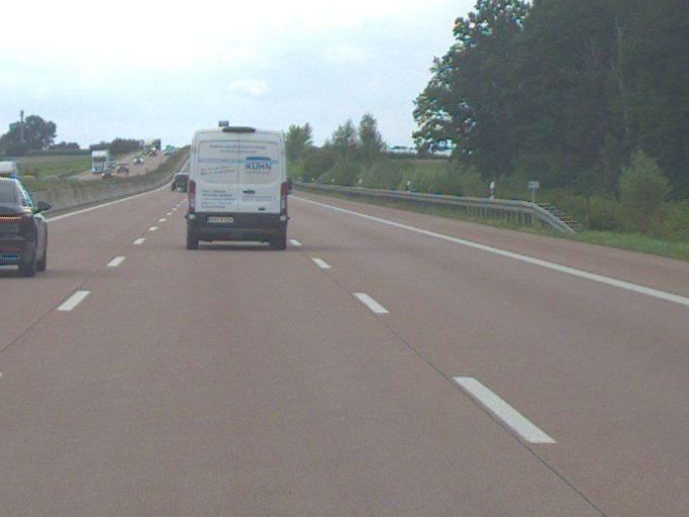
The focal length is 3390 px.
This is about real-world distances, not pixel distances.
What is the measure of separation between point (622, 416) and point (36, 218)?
2534cm

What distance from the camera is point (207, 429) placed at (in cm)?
1988

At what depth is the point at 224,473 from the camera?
17.1 m

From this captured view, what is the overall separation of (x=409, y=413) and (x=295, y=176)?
43.7 metres

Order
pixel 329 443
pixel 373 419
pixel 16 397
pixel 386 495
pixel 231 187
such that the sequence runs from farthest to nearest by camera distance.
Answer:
pixel 231 187, pixel 16 397, pixel 373 419, pixel 329 443, pixel 386 495

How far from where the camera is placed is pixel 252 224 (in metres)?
65.2

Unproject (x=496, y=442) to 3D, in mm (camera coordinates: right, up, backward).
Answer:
(861, -1039, -19326)

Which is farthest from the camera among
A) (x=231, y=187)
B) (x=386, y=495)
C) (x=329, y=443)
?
(x=231, y=187)

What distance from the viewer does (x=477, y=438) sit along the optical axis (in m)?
19.6

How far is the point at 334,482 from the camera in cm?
1694

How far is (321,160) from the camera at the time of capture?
65.5 meters

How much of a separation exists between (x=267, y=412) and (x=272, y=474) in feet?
14.4

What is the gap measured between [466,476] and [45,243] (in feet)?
96.3

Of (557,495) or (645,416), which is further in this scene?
(645,416)

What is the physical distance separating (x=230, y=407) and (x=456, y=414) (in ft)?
4.87

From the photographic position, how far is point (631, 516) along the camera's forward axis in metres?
15.3

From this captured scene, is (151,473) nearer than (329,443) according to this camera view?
Yes

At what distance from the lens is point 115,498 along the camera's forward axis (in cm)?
1576

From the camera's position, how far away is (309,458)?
60.0 ft

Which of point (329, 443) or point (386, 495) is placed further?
point (329, 443)

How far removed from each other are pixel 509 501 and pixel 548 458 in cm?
251

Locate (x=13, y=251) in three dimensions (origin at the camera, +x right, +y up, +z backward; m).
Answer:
(-4.51, 0.10, -46.15)

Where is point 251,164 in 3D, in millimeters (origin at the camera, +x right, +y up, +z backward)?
(-1789, 1783, -65261)
